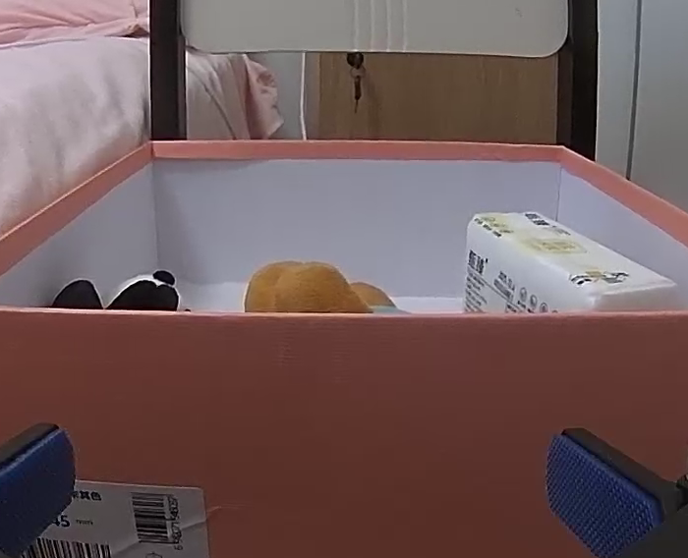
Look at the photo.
- estimated depth of the salmon shoe box at pixel (366,384): 20.6 cm
- the orange plush toy at pixel (307,289) or the tissue pack at pixel (562,266) in front: the orange plush toy
- depth of the surface at (259,517): 22.3 cm
- the barcode label at pixel (110,541) camera distance: 22.6 cm
- estimated 3D distance, the orange plush toy at pixel (307,289) to the salmon shoe box at pixel (366,384): 8.4 cm
